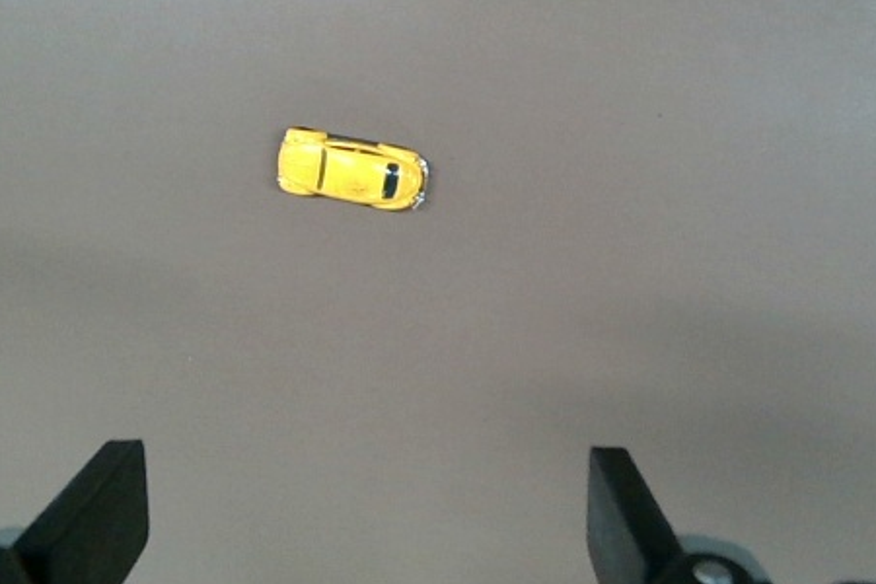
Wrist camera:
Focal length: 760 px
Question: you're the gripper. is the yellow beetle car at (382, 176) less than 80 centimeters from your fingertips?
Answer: yes

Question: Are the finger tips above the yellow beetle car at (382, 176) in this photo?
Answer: no

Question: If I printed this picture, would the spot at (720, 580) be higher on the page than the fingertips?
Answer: no

